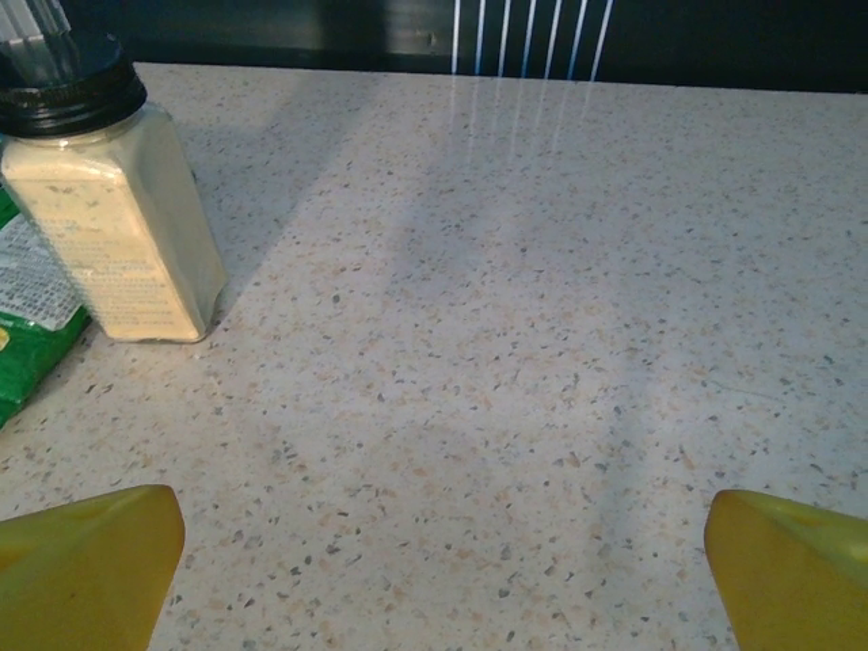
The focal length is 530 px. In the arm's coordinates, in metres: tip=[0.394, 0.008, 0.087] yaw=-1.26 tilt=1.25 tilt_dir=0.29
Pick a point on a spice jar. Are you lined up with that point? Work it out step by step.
Spice jar: pixel (115, 231)
Going straight down, the gripper lands at: (428, 637)
Gap right in the picture: about -0.107 m
Gap up in the picture: about 0.101 m
Picture right, in the arm's axes = (cos(yaw), sin(yaw)) = (cos(-1.26), sin(-1.26)) = (0.306, -0.952)
Picture up, in the arm's axes = (-sin(yaw), cos(yaw)) = (0.952, 0.306)
Move = gap right * picture right + gap up * picture up = -0.107 * (0.306, -0.952) + 0.101 * (0.952, 0.306) = (0.063, 0.133) m
New position = tip + move = (0.394, 0.008) + (0.063, 0.133) = (0.457, 0.141) m
Distance to move = sqrt(0.063^2 + 0.133^2) = 0.147 m
Lined up (within 0.02 m)? 0.147 >= 0.02, so no
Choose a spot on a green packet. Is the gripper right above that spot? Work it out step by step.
Green packet: pixel (21, 339)
Going straight down, the gripper lands at: (428, 637)
Gap right in the picture: about -0.157 m
Gap up in the picture: about 0.091 m
Picture right, in the arm's axes = (cos(yaw), sin(yaw)) = (cos(-1.26), sin(-1.26)) = (0.306, -0.952)
Picture up, in the arm's axes = (-sin(yaw), cos(yaw)) = (0.952, 0.306)
Move = gap right * picture right + gap up * picture up = -0.157 * (0.306, -0.952) + 0.091 * (0.952, 0.306) = (0.039, 0.177) m
New position = tip + move = (0.394, 0.008) + (0.039, 0.177) = (0.433, 0.185) m
Distance to move = sqrt(0.039^2 + 0.177^2) = 0.181 m
Lined up (within 0.02 m)? 0.181 >= 0.02, so no
